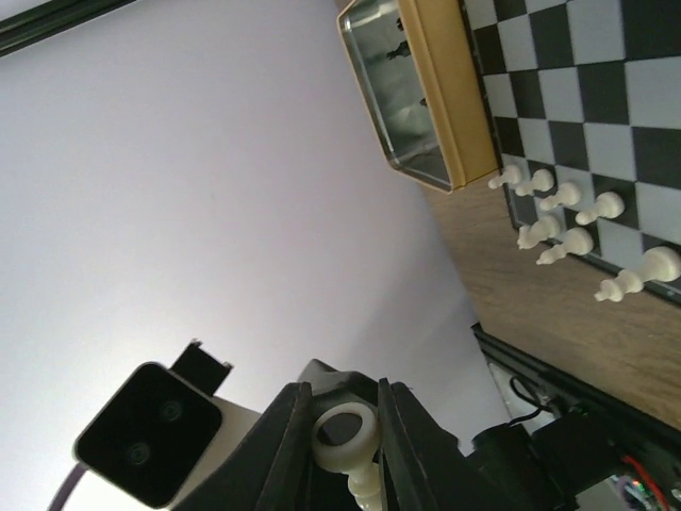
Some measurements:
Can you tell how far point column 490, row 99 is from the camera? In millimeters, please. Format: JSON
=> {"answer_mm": 320}
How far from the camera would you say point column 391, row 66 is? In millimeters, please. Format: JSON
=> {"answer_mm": 481}
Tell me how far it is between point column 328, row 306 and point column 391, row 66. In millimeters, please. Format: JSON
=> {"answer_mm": 378}
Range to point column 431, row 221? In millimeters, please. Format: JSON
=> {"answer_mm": 698}
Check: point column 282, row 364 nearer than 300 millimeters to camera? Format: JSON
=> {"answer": false}
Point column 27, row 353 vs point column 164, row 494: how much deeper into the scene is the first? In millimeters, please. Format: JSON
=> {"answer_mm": 487}
